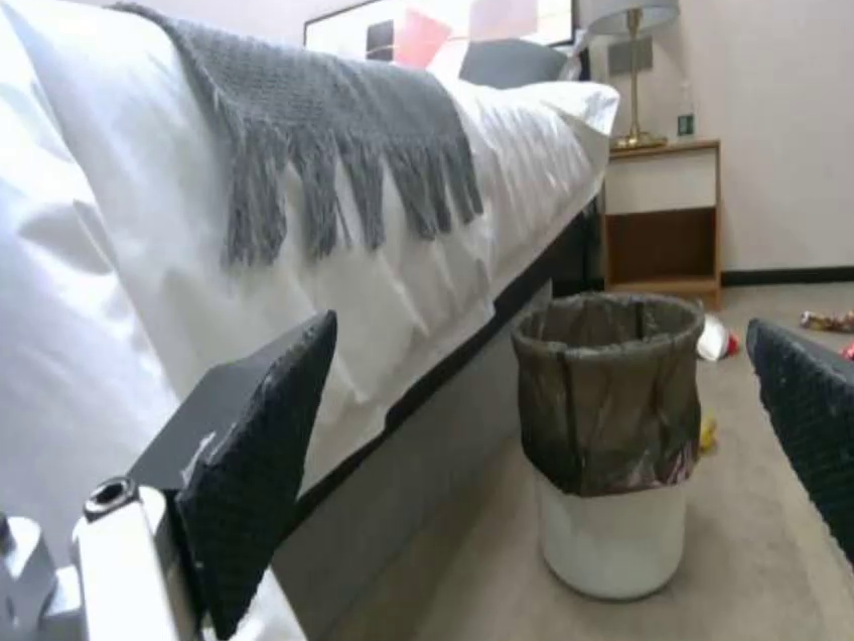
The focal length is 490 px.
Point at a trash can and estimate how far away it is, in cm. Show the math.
Pixel: (605, 389)
Edge pixels: (522, 444), (696, 447)
Size in pixels = sqrt((696 - 522)^2 + (447 - 444)^2) = 174 px
True size: about 20.9 cm
Distance from the camera = focal length * true size / size in pixels = 490 * 20.9 / 174 = 58.9 cm
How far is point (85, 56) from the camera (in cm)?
29.0
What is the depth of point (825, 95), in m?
1.65
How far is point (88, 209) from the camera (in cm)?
23.8
